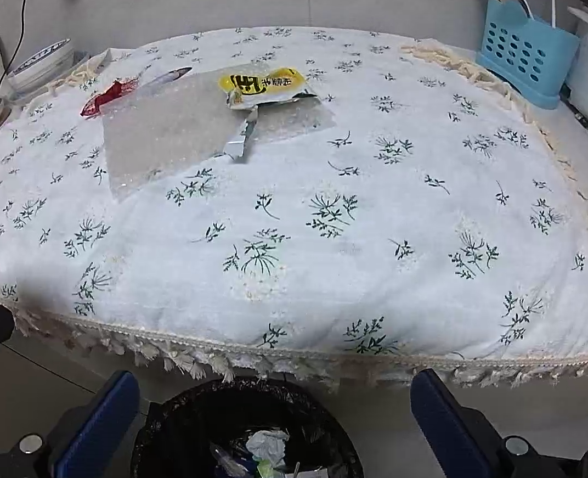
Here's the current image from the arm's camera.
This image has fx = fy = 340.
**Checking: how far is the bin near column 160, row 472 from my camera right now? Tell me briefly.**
It's roughly 34.0 centimeters from the lens.

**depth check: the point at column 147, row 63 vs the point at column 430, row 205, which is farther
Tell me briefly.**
The point at column 147, row 63, I'd say.

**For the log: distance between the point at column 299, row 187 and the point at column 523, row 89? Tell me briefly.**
The distance is about 41.3 centimeters.

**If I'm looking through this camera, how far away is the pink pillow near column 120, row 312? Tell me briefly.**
I can't tell, because I don't see any pink pillow.

